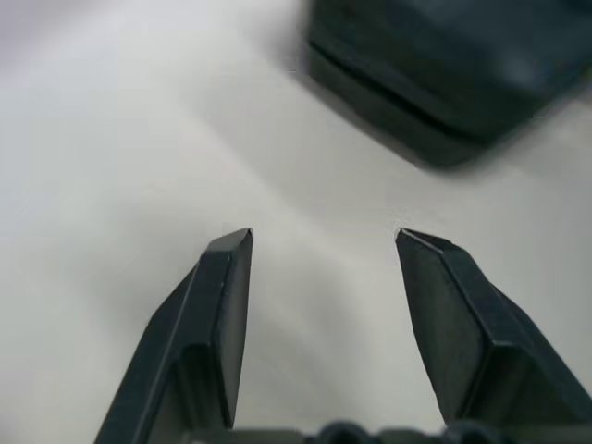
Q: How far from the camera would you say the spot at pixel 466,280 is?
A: Maybe 6.9 cm.
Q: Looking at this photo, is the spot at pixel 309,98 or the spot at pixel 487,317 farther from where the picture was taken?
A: The spot at pixel 309,98 lies farther out.
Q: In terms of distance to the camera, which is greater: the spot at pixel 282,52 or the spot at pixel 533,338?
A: The spot at pixel 282,52 is deeper.
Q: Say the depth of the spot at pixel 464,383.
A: The depth is 6.6 cm.
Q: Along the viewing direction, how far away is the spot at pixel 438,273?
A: About 7.4 cm from the camera.
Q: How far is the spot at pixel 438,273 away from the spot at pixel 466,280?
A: Close to 0.6 cm.
